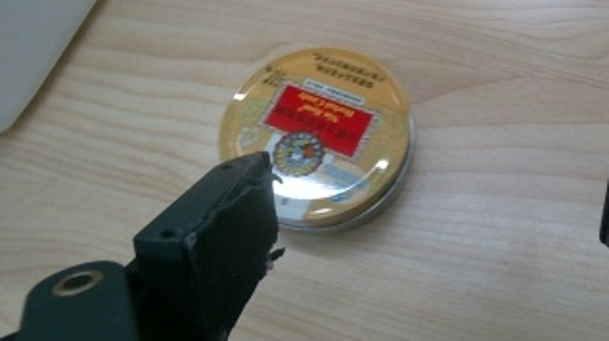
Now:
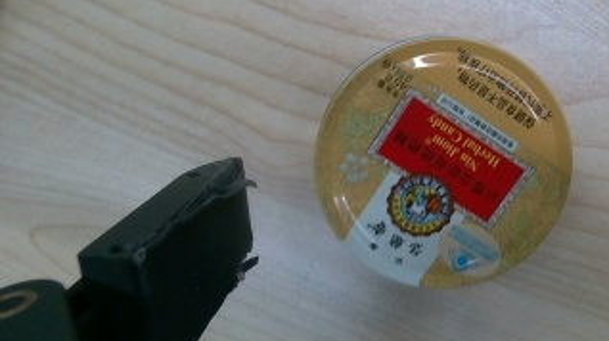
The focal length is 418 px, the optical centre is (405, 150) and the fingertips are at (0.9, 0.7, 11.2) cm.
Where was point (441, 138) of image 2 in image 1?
[309, 106]
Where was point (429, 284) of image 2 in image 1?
[311, 217]
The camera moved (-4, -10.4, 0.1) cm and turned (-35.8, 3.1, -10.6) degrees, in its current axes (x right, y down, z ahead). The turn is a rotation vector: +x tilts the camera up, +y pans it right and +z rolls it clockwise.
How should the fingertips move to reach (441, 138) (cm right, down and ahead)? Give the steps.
Match in image 1: (309, 106)
Lens distortion: small
Corrected for the turn = (309, 106) rotated by (35.8, -3.1, 10.6) degrees = (290, -257)
Disparity in y = -257 - 138 = -395 px
Pixels from centre = -257 - 150 = -407 px
Depth = (focal length · move down - pixels from centre · move ahead) / disparity = (418 · (-10.4) - (-407) · 0.1) / (-395) = (-4347.2 - (-40.7)) / (-395) = -4306.5 / (-395) = 10.9 cm
Right of the camera = (x - centre x) · depth / focal length = (441 - 405) · 10.9 / 418 = 0.9 cm
Down from the camera = (y - centre y) · depth / focal length = (138 - 150) · 10.9 / 418 = -0.3 cm
From the fingertips = (right, down, depth) - fingertips = (0.9, -0.3, 10.9) - (0.9, 0.7, 11.2) = (0.0, -1.0, -0.3) cm
Between the fingers? maybe
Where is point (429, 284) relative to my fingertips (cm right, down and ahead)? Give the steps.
Match in image 1: (311, 217)
Lens distortion: small
Corrected for the turn = (311, 217) rotated by (35.8, -3.1, 10.6) degrees = (288, -85)
Disparity in y = -85 - 284 = -369 px
Pixels from centre = -85 - 150 = -235 px
Depth = (focal length · move down - pixels from centre · move ahead) / disparity = (418 · (-10.4) - (-235) · 0.1) / (-369) = (-4347.2 - (-23.5)) / (-369) = -4323.7 / (-369) = 11.7 cm
Right of the camera = (x - centre x) · depth / focal length = (429 - 405) · 11.7 / 418 = 0.7 cm
Down from the camera = (y - centre y) · depth / focal length = (284 - 150) · 11.7 / 418 = 3.8 cm
From the fingertips = (right, down, depth) - fingertips = (0.7, 3.8, 11.7) - (0.9, 0.7, 11.2) = (-0.2, 3.1, 0.5) cm
Between the fingers? no
